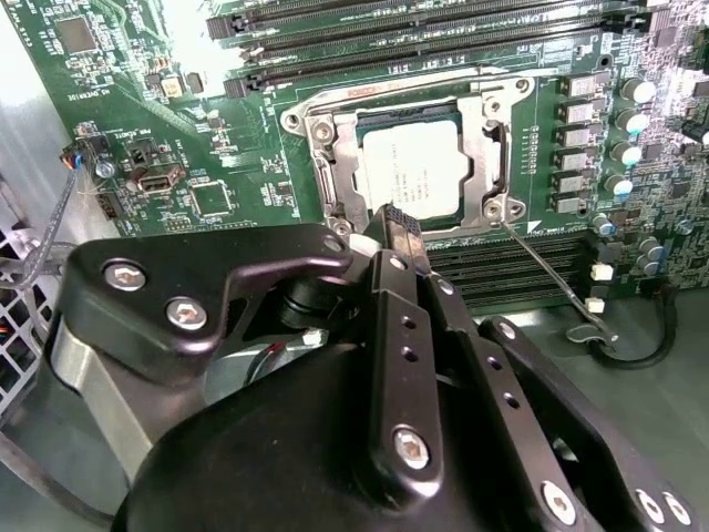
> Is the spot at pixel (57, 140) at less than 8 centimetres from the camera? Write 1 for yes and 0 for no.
0
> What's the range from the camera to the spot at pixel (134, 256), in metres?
Approx. 0.078 metres.
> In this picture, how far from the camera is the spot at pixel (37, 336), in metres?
Approx. 0.229 metres.
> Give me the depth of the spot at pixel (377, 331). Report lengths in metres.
Approx. 0.087 metres.
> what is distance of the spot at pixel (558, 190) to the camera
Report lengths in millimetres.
Approx. 192 millimetres.
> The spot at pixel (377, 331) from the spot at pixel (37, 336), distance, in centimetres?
Approx. 22.4 centimetres.
